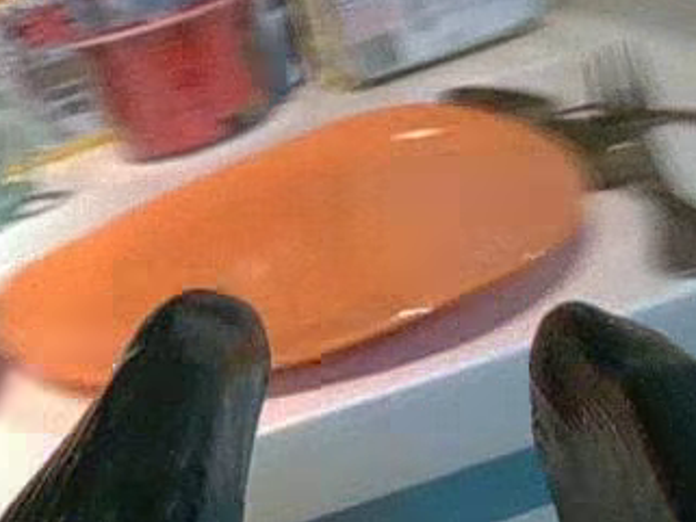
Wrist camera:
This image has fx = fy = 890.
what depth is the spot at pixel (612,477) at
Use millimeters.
That's 77 mm.
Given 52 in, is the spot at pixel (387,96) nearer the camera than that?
Yes
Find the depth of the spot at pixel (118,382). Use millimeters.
The spot at pixel (118,382) sits about 77 mm away.
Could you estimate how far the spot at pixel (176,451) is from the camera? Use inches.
I'd estimate 2.6 in.
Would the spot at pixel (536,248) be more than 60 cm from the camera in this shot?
No
